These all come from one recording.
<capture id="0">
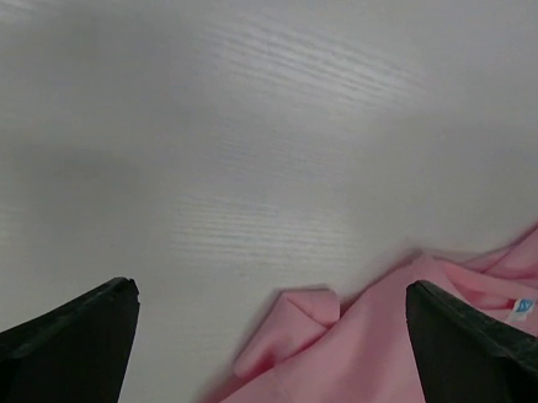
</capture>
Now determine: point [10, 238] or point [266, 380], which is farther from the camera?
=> Point [266, 380]
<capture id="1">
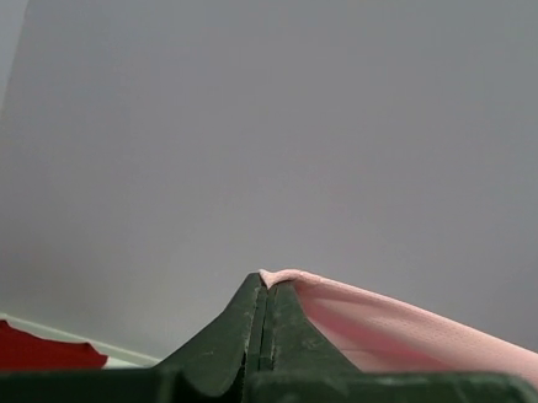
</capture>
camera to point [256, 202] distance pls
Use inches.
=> 33.1in
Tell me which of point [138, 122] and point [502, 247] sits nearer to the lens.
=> Point [138, 122]
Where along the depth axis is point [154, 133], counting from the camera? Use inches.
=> 30.8in
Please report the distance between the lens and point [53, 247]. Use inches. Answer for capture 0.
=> 9.8in
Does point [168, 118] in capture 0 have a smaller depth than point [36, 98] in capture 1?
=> Yes
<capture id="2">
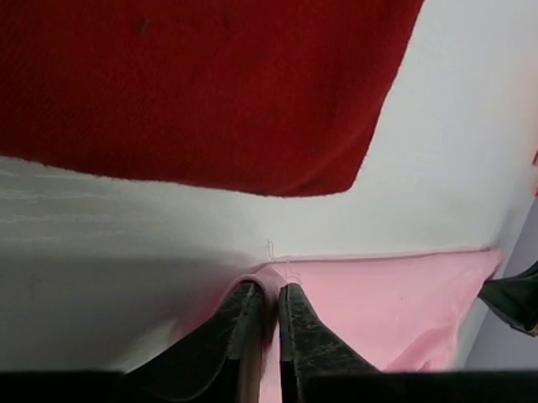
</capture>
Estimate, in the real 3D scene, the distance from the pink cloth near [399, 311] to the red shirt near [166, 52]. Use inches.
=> 11.7in
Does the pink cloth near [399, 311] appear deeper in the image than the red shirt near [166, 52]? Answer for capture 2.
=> Yes
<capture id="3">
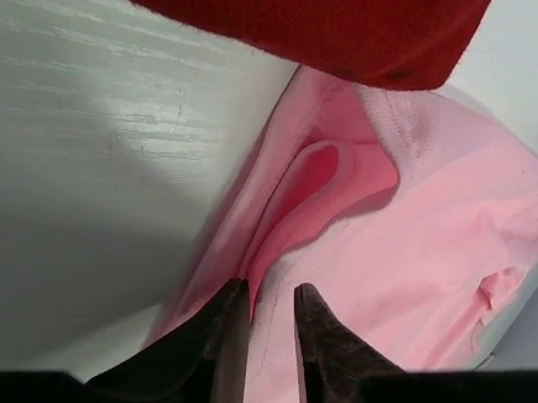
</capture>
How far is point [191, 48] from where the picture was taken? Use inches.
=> 4.0in
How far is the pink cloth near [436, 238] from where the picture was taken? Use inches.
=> 10.2in
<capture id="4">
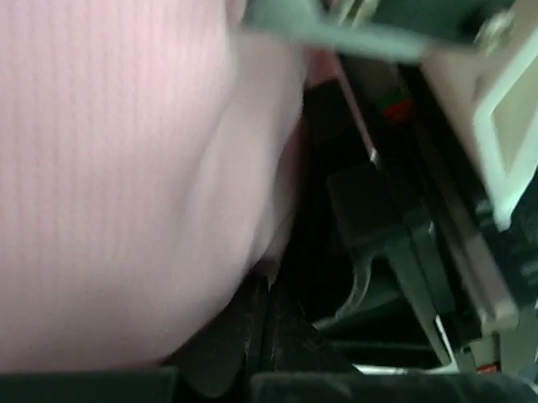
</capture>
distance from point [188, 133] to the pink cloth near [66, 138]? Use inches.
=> 0.7in
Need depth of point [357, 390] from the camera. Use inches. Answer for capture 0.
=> 12.0in
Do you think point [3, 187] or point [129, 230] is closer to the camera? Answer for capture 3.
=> Point [3, 187]
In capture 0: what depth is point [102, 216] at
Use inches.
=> 10.0in
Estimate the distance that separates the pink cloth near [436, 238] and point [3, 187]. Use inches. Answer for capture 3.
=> 8.7in
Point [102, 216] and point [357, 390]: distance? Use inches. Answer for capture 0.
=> 7.6in
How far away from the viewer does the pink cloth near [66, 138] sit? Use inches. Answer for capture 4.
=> 2.5in
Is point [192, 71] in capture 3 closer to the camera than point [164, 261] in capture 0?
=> Yes
